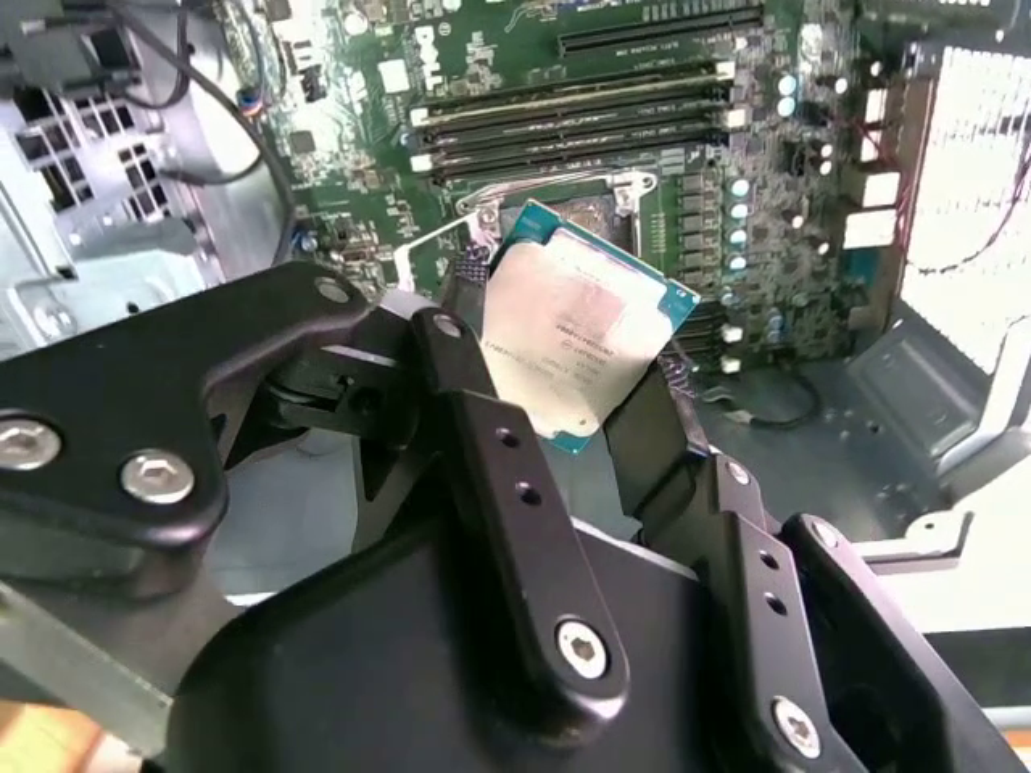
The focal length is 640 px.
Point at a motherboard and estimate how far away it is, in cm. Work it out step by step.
Position in the image: (679, 128)
Endpoints: (293, 186), (843, 186)
Span in the image = 843 - 293 = 550 px
Physical span ~ 28.0 cm
Depth = focal length * physical span / span in the image = 640 * 28.0 / 550 = 32.6 cm
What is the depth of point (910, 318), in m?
0.303
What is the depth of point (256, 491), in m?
0.351
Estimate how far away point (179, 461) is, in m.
0.064
